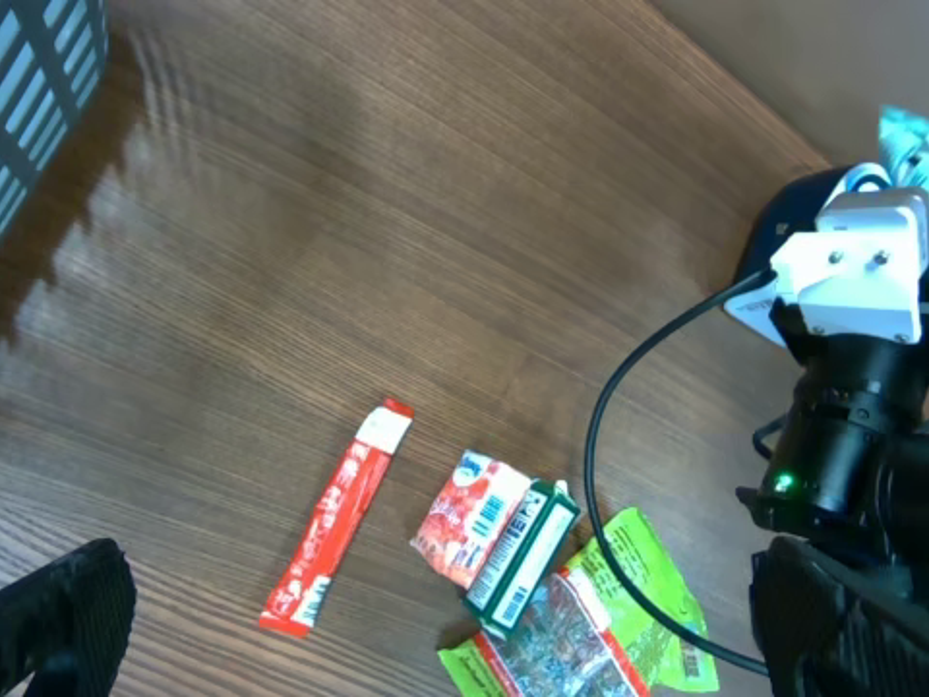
Q: Which of the gripper's sides, left or right, faces away from the long red packet at (293, 608) from the wrist camera's view?
A: right
Q: When passing the snack packet at (477, 502) over to the long red packet at (293, 608), does the object travel rightward in the photo?
A: no
